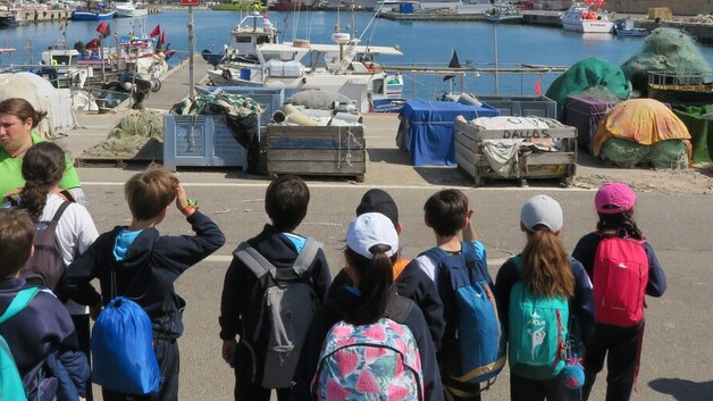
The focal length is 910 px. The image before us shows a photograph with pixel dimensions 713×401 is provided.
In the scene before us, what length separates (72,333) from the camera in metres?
3.50

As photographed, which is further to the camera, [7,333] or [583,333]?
[583,333]

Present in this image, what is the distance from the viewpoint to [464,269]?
421cm

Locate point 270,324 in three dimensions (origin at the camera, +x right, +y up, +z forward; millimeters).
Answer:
(-374, -538, 3967)

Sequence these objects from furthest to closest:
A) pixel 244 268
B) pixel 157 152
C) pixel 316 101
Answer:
pixel 316 101
pixel 157 152
pixel 244 268

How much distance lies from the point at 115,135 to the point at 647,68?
13.1m

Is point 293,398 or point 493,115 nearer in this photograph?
point 293,398

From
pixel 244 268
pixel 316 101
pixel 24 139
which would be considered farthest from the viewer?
pixel 316 101

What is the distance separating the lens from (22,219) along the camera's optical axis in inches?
135

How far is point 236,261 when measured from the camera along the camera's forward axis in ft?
13.3

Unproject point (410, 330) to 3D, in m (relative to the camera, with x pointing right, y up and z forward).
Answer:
(0.20, -0.48, 3.43)

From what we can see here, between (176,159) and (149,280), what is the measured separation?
947 centimetres

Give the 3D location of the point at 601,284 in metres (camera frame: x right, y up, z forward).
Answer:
(1.24, -0.42, 4.74)

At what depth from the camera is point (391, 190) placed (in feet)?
40.7

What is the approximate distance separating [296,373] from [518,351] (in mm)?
1267

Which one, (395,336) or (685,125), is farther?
(685,125)

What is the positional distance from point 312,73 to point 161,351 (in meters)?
27.4

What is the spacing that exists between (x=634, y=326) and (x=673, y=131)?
995 centimetres

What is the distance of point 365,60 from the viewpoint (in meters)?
34.1

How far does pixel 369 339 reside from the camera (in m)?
3.29

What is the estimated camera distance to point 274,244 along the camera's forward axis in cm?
407

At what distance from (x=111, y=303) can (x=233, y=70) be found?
29.6 metres

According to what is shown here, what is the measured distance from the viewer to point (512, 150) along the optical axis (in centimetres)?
1259
